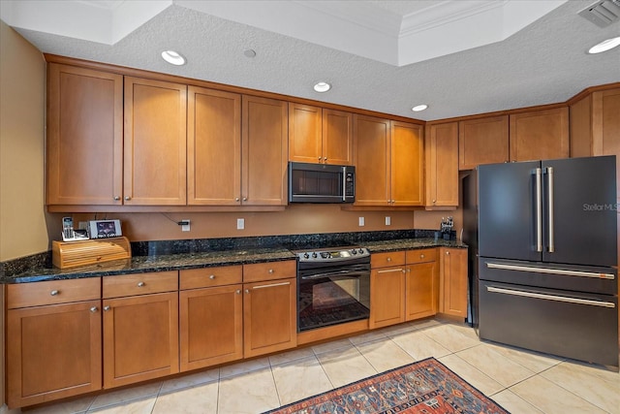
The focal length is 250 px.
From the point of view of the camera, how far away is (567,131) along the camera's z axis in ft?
8.64

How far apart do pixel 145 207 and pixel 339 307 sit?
6.40ft

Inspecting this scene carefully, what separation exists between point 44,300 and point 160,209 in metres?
0.88

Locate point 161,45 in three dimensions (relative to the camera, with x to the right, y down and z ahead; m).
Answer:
(-1.00, -1.09, 1.70)

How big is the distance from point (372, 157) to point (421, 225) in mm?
1311

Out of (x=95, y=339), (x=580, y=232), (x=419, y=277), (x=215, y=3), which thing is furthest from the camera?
(x=419, y=277)

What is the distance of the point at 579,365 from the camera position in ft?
7.01

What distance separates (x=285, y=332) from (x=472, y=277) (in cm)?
208

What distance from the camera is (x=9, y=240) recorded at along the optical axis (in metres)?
1.55

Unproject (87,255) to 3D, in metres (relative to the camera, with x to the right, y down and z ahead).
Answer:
(-1.64, 0.36, 1.86)

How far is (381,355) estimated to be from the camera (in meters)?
2.32

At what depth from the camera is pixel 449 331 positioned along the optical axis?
2742 mm

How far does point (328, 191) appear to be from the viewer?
2.62m

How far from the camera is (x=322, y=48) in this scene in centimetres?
173

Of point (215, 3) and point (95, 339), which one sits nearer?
point (215, 3)

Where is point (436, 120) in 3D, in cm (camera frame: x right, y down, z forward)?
(158, -108, 315)

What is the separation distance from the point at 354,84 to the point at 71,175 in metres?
2.37

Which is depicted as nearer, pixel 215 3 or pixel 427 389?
pixel 215 3

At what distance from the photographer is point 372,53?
1.86 metres

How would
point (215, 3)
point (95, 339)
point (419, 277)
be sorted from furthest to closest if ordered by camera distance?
point (419, 277) → point (95, 339) → point (215, 3)

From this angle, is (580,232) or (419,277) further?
(419,277)

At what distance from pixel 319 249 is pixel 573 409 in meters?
2.07

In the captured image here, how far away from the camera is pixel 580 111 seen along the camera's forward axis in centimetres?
246
